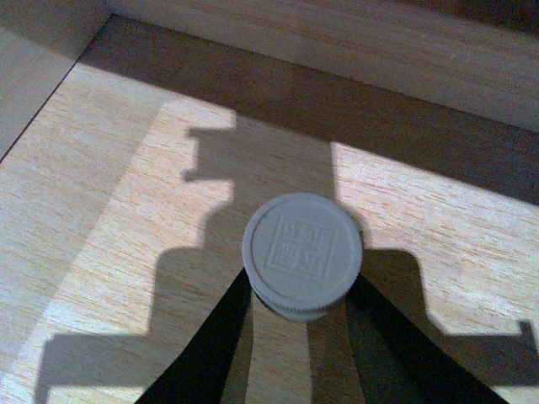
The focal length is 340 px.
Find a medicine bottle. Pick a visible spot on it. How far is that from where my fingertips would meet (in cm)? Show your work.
Where the fingertips would meet: at (296, 281), depth ≈ 10.0 cm
Medicine bottle: at (302, 255), depth ≈ 8.0 cm
Ahead = object depth - fingertip depth = 8.0 - 10.0 = -2.0 cm
Right of the fingertips ≈ 0.0 cm
Down from the fingertips ≈ -1.1 cm
Straight-line distance = √(ahead² + right² + down²) = √((-2.0)² + 0.0² + (-1.1)²) = 2.3 cm
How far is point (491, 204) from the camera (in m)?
0.14
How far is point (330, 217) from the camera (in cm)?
8.4
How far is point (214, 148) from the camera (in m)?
0.15
